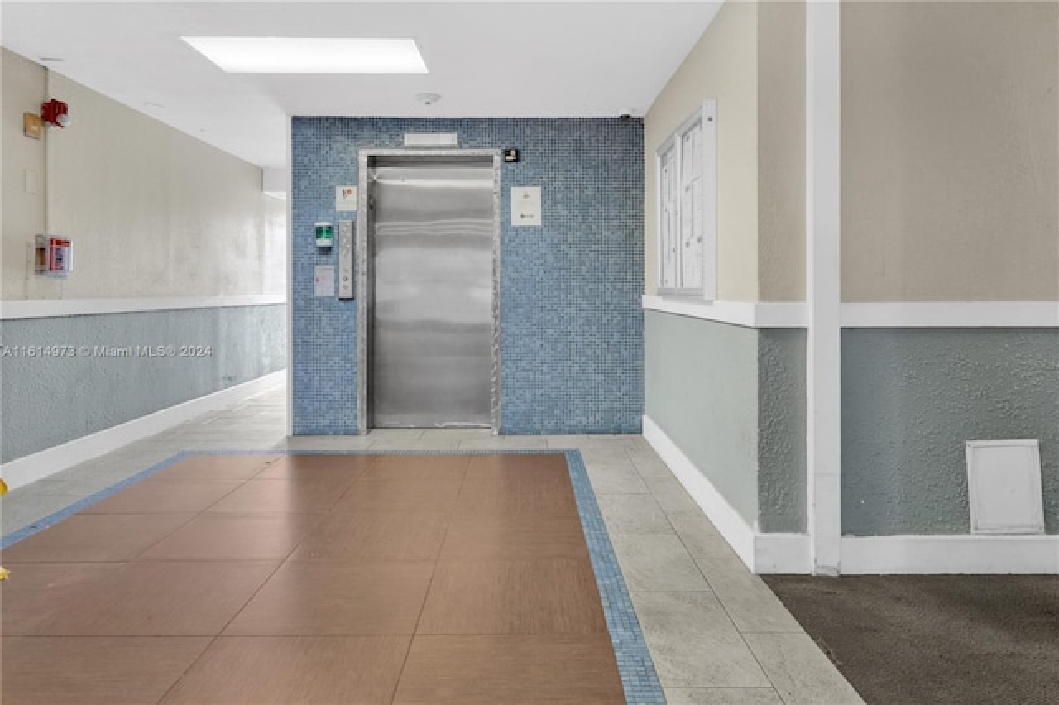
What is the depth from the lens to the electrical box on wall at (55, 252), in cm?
478.1
